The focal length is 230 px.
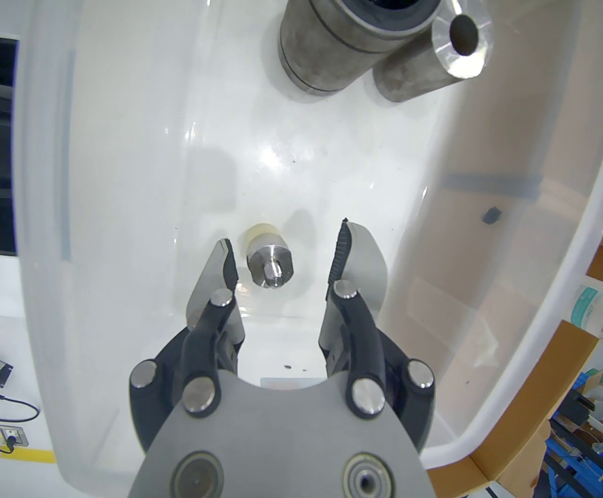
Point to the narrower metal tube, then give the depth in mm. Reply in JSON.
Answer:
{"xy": [423, 61], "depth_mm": 100}

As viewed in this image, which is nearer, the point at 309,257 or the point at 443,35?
the point at 443,35

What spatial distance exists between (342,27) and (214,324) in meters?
0.111

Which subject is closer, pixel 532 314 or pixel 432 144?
pixel 532 314

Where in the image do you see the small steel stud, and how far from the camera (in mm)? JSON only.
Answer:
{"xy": [270, 262], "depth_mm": 116}

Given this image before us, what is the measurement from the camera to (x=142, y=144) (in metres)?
0.121

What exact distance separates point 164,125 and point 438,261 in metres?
0.191

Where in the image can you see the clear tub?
[518,358]

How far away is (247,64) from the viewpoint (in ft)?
0.410

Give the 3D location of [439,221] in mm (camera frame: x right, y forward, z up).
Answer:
(104, 156, 13)

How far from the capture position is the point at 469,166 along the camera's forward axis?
0.140 meters

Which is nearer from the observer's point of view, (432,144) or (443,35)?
(443,35)

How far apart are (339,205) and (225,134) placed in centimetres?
8.7

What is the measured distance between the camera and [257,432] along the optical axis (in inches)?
2.00

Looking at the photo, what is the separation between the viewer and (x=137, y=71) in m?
0.110

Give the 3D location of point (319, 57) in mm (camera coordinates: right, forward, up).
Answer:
(11, 94, 79)

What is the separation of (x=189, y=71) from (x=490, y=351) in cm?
22.4

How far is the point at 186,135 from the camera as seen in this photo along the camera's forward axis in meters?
0.129

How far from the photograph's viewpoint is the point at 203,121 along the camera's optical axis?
130mm

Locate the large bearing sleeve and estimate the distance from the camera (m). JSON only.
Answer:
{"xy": [338, 42], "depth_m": 0.080}

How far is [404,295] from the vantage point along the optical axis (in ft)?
0.579
